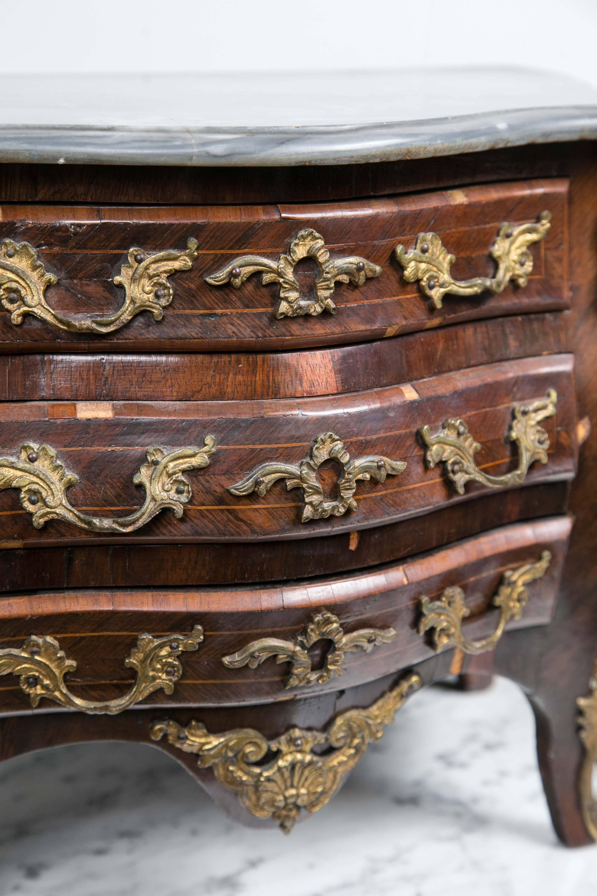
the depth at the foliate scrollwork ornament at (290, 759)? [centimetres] around 70.5 centimetres
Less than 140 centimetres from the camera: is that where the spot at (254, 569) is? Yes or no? yes
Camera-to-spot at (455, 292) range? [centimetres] around 66.7 centimetres
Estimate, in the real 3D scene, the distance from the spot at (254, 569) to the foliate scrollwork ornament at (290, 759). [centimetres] around 9.9 centimetres
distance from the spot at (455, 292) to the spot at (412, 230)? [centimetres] around 3.4 centimetres
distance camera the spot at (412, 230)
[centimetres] around 65.3 centimetres
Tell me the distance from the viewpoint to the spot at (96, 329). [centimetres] around 62.2 centimetres
